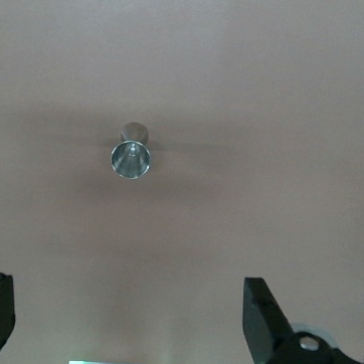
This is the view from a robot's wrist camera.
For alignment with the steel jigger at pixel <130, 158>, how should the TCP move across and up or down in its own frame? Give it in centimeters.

Left: 2.2 centimetres, up: 0.6 centimetres

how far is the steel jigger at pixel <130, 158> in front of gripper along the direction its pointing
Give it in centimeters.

32.0 centimetres

